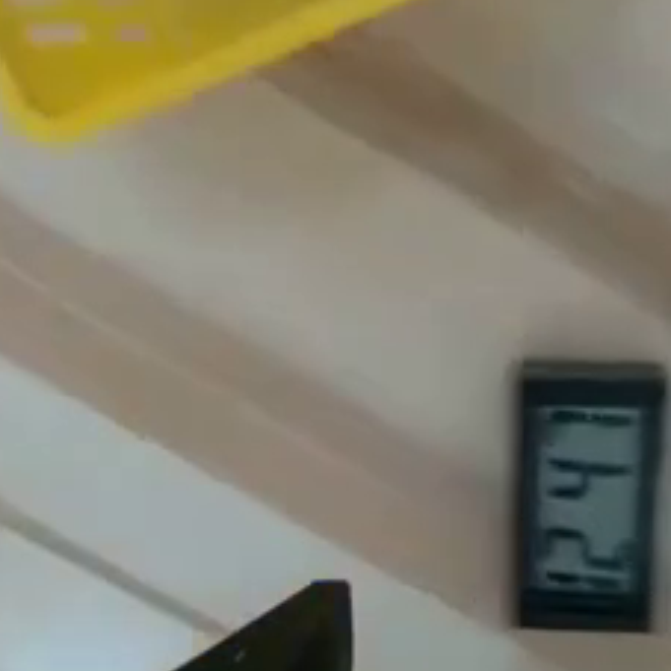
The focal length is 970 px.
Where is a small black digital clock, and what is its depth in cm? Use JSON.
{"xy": [589, 409], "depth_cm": 21.5}
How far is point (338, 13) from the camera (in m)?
0.145
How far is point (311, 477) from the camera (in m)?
0.237
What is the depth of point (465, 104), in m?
0.202
